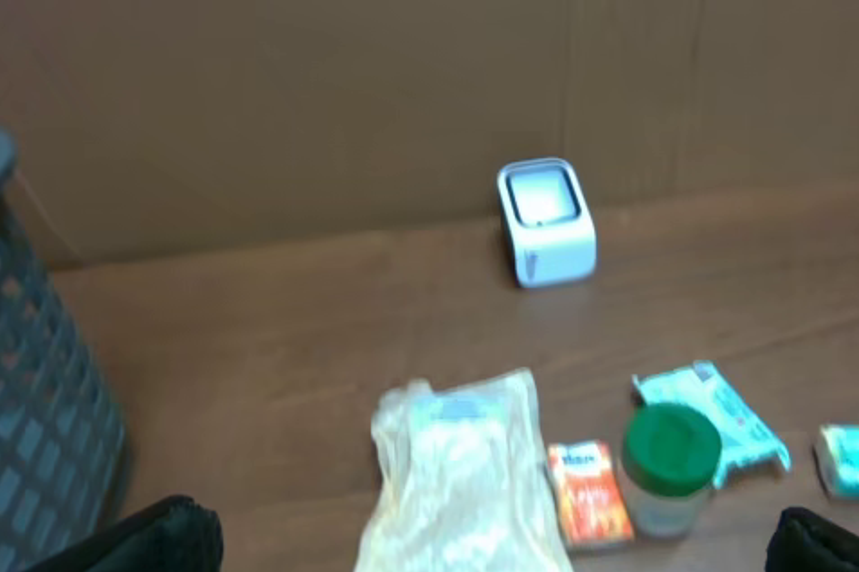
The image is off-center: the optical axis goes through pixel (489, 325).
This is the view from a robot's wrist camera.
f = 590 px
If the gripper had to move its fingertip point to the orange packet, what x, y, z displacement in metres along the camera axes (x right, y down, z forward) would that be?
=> (0.077, 0.102, 0.334)
